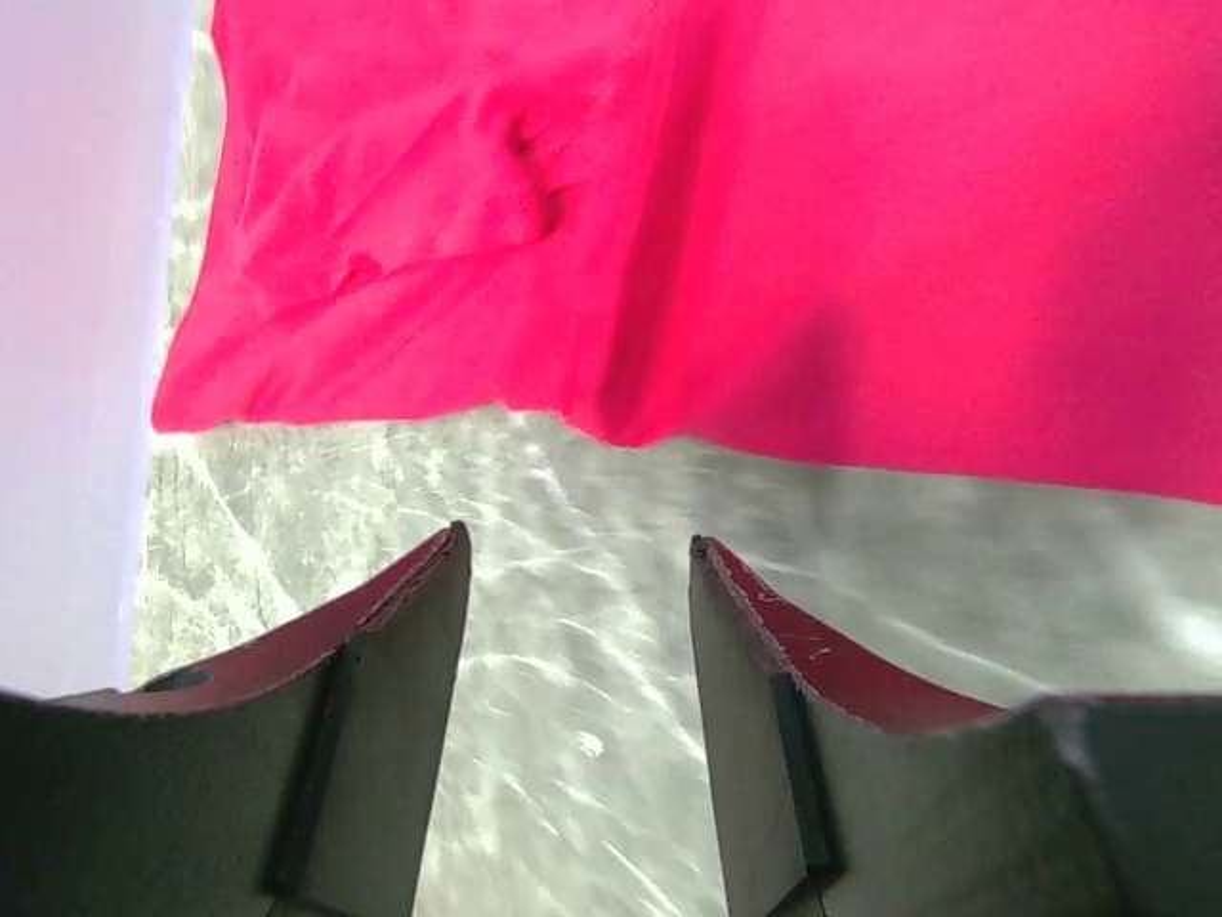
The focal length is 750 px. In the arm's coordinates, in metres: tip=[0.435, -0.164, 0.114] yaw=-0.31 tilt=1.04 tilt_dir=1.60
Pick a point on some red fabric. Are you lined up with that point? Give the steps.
Red fabric: at (888, 234)
Going straight down, the gripper lands at: (743, 540)
Error right in the picture ≈ 0.045 m
Error up in the picture ≈ 0.089 m
Picture right, in the arm's axes = (cos(yaw), sin(yaw)) = (cos(-0.31), sin(-0.31)) = (0.952, -0.305)
Picture up, in the arm's axes = (-sin(yaw), cos(yaw)) = (0.305, 0.952)
Move = error right × picture right + error up × picture up = 0.045 × (0.952, -0.305) + 0.089 × (0.305, 0.952) = (0.070, 0.071) m
Goal = tip + move = (0.435, -0.164) + (0.070, 0.071) = (0.505, -0.093) m
Length of the move = √(0.070² + 0.071²) = 0.100 m
Lined up (within 0.02 m)? 0.100 ≥ 0.02, so no
